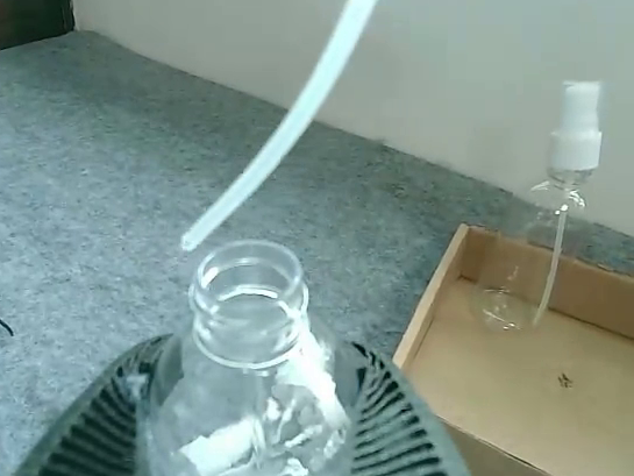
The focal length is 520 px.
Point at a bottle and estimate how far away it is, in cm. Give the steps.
Location: (542, 229)
Edge pixels: (497, 328), (597, 109)
Span in the image = √((597 − 497)² + (328 − 109)²) = 241 px
True span ≈ 13.8 cm
Depth = focal length × true span / span in the image = 520 × 13.8 / 241 = 29.8 cm
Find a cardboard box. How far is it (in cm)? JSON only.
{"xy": [534, 404], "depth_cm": 28.0}
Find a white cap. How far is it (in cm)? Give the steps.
Location: (576, 142)
Edge pixels: (573, 170), (581, 81)
Span in the image = √((581 − 573)² + (170 − 81)²) = 89 px
True span ≈ 4.2 cm
Depth = focal length × true span / span in the image = 520 × 4.2 / 89 = 24.5 cm
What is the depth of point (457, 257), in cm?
32.6
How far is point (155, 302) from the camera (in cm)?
32.5
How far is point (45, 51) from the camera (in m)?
0.642
